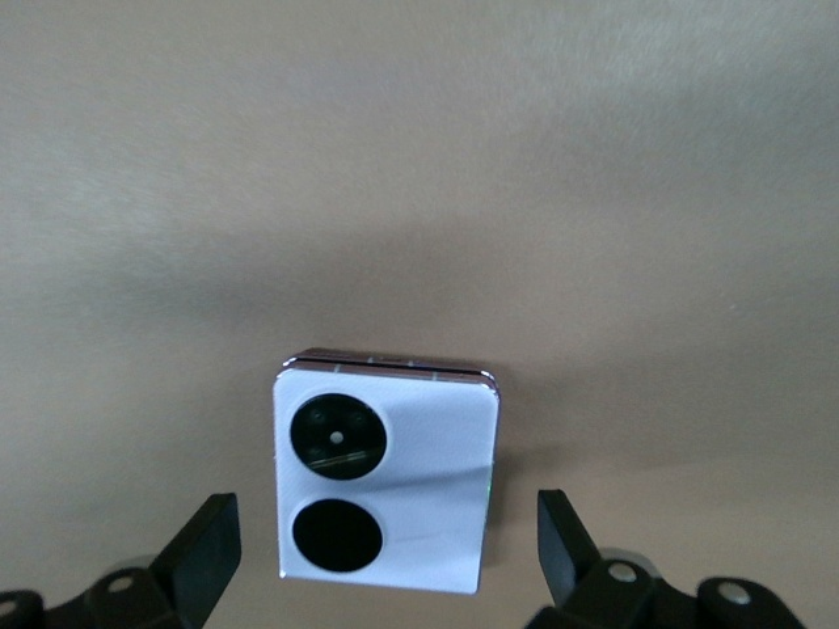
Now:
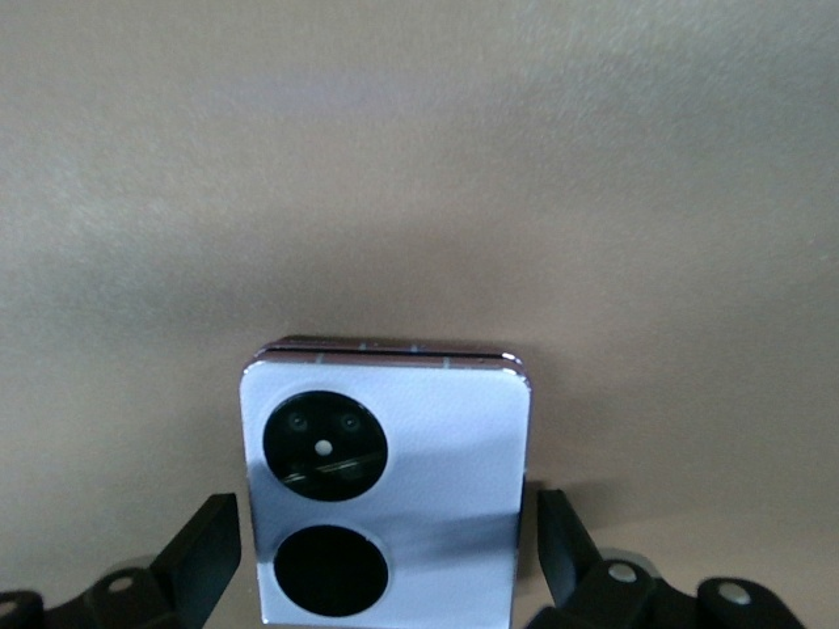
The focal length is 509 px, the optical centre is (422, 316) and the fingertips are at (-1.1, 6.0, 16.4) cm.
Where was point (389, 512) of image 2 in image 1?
[385, 491]
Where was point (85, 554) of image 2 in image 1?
[123, 504]
